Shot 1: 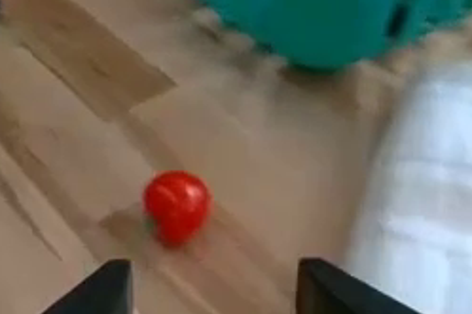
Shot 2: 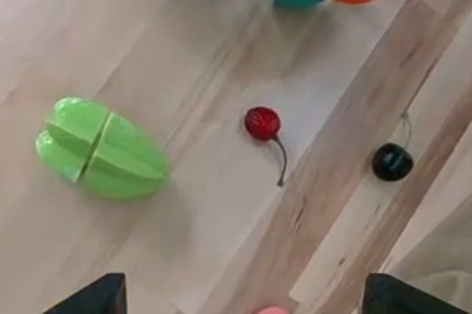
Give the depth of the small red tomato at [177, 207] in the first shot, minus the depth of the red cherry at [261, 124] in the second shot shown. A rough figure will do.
-11 centimetres

